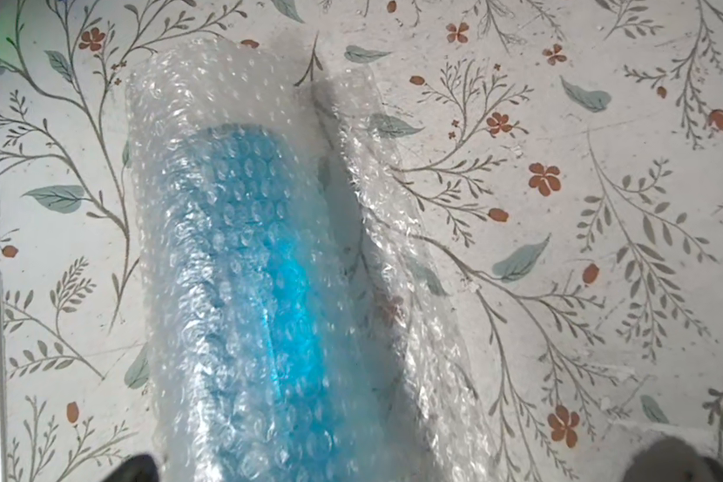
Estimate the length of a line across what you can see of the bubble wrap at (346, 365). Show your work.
True size ≈ 12.5 cm
Endpoints: (151, 379), (461, 357)
Size in pixels = √((461 − 151)² + (379 − 357)²) = 311 px
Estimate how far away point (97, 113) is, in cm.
32.5
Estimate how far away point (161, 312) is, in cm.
23.1
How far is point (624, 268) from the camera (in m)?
0.270
